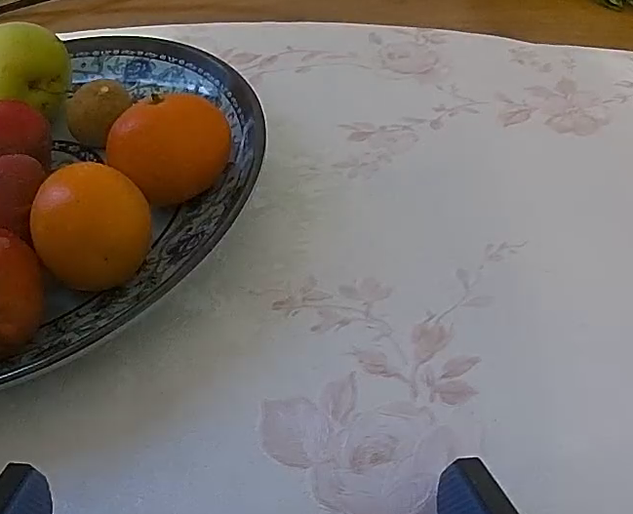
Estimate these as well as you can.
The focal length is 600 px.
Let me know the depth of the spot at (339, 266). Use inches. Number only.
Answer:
7
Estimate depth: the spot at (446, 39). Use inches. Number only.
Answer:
11
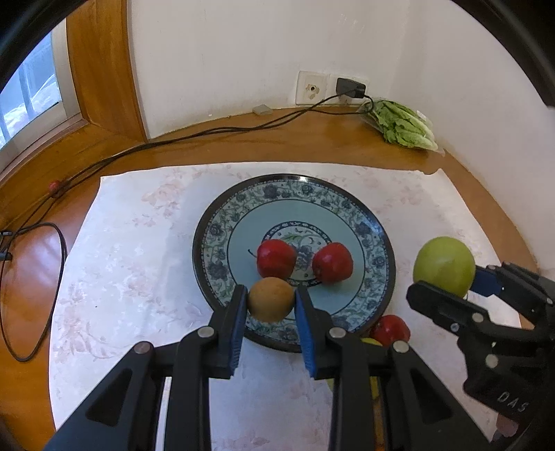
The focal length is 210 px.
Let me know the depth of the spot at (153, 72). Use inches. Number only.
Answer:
9
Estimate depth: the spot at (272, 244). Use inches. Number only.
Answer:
6
